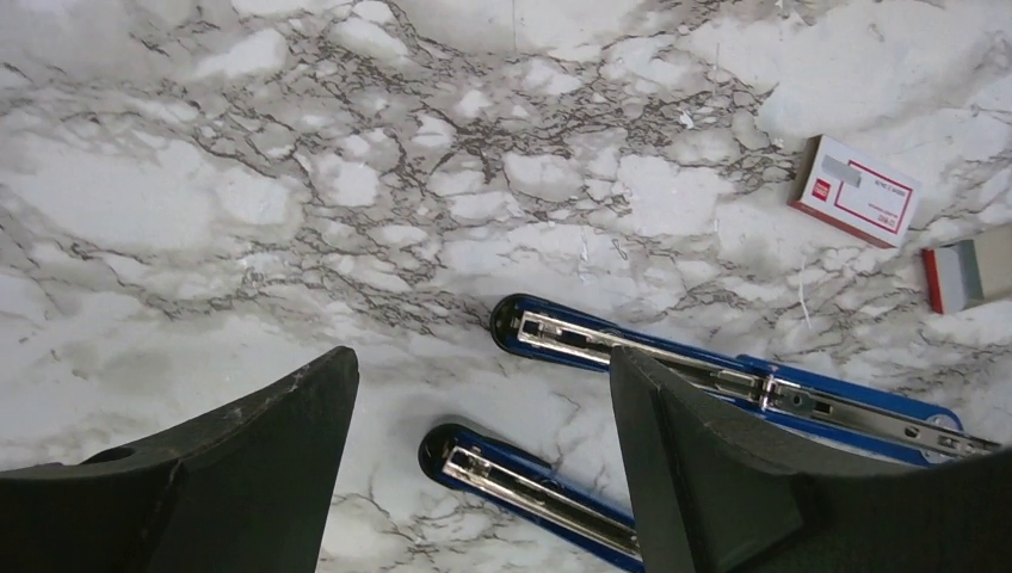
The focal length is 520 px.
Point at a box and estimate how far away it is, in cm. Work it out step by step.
Pixel: (855, 193)
Edge pixels: (799, 166), (909, 218)
Size in the image = √((909 - 799)² + (218 - 166)²) = 122 px
Real size ≈ 6.9 cm
Depth = focal length × real size / size in the image = 520 × 6.9 / 122 = 29.4 cm
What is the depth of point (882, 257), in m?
0.293
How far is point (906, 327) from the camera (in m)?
0.298
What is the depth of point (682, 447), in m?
0.092
